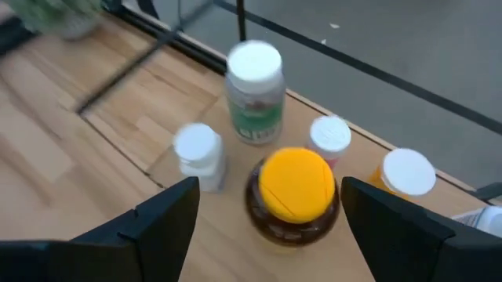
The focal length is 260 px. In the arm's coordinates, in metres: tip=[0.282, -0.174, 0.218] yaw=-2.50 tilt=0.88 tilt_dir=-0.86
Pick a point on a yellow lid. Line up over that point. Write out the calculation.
Yellow lid: pixel (296, 188)
Going straight down, the gripper lands at: (273, 215)
Error right in the image ≈ 0.014 m
Error up in the image ≈ 0.014 m
Image right, in the arm's axes = (cos(yaw), sin(yaw)) = (cos(-2.50), sin(-2.50)) = (-0.801, -0.598)
Image up, in the arm's axes = (-sin(yaw), cos(yaw)) = (0.598, -0.801)
Move = error right × image right + error up × image up = 0.014 × (-0.801, -0.598) + 0.014 × (0.598, -0.801) = (-0.003, -0.020) m
New position = tip + move = (0.282, -0.174) + (-0.003, -0.020) = (0.279, -0.194) m
Length of the move = √((-0.003)² + (-0.020)²) = 0.02022 m
Lined up before moving (within 0.02 m)? 0.02022 ≥ 0.02, so no
